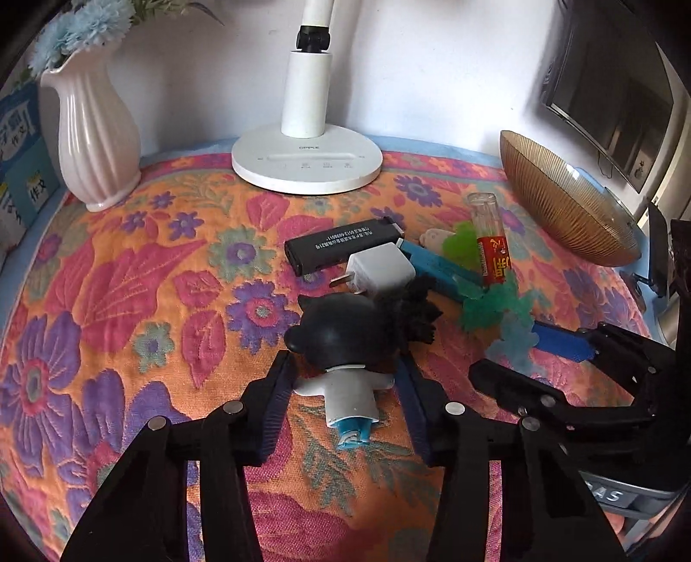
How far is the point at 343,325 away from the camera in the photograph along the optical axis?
108 millimetres

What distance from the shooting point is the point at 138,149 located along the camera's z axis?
188mm

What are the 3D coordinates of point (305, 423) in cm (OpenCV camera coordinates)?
(-1.7, 6.1, 10.9)

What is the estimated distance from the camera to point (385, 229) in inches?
7.15

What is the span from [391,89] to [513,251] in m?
0.284

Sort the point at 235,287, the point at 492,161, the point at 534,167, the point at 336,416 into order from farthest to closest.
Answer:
the point at 492,161, the point at 534,167, the point at 235,287, the point at 336,416

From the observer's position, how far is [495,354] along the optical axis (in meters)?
0.139

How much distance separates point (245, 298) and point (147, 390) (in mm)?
77

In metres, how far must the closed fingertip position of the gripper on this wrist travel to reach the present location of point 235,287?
0.075

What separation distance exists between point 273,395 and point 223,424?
0.075ft

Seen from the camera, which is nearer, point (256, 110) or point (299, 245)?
point (299, 245)

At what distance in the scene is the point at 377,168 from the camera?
0.766 feet

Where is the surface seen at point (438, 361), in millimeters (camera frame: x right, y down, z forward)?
(53, 40, 137)

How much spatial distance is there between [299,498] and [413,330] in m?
0.091

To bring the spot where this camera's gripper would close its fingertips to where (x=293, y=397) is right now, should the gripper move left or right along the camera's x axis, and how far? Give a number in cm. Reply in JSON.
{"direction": "left", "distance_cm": 2.3}

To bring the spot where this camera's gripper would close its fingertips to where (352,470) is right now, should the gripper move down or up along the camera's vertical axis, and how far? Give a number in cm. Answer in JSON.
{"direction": "down", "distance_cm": 4.5}

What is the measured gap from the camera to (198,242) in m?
0.164

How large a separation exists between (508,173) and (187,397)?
0.371 m

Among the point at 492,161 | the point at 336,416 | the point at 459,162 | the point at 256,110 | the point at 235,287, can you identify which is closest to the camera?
the point at 336,416

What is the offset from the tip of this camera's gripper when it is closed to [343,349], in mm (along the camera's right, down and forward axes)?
(1, -10, -23)

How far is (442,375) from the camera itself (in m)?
0.132

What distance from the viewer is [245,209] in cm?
19.1

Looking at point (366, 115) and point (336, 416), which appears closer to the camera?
point (336, 416)

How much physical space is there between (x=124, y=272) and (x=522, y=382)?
0.788ft

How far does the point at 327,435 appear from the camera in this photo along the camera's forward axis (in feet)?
0.351

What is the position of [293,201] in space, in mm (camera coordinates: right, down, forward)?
(-40, -71, 205)

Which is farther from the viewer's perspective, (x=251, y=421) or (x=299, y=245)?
(x=299, y=245)
